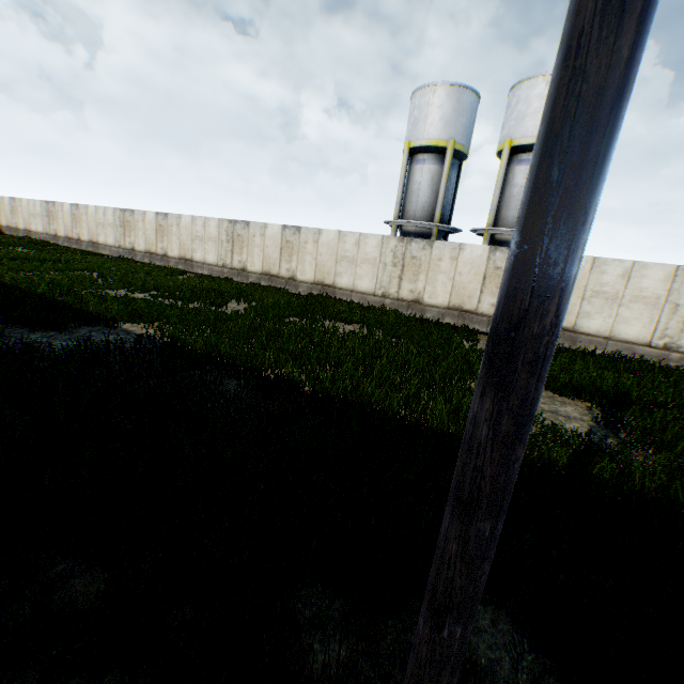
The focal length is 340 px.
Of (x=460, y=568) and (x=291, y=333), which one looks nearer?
(x=460, y=568)

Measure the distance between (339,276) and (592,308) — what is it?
11.1m

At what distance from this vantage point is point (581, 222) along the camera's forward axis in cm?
101

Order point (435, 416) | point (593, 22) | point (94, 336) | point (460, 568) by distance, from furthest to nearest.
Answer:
point (94, 336)
point (435, 416)
point (460, 568)
point (593, 22)

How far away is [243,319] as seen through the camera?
11.3 metres

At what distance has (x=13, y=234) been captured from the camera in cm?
3147

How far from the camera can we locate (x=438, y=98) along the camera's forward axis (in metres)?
19.6

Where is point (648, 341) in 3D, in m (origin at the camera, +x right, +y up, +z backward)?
(11.25, 0.02, -12.56)

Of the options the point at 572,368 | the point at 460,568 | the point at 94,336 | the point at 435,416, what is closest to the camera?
the point at 460,568

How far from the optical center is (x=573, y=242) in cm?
102

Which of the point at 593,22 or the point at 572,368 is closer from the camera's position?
the point at 593,22

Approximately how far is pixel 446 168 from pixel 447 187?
1.29m

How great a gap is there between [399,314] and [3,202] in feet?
140

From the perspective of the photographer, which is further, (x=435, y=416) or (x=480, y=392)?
(x=435, y=416)

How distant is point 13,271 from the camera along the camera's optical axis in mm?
13289

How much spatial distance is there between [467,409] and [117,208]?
2976 centimetres

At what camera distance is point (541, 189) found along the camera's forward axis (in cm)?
103

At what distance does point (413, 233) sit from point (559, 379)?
15613 mm

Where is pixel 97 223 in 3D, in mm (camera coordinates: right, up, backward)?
(-19481, 9421, -27281)

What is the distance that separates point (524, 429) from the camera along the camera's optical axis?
3.87 ft

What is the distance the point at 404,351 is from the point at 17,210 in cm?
4262

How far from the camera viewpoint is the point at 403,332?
11.9 metres

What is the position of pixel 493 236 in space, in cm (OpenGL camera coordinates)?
(898, 625, -2030)
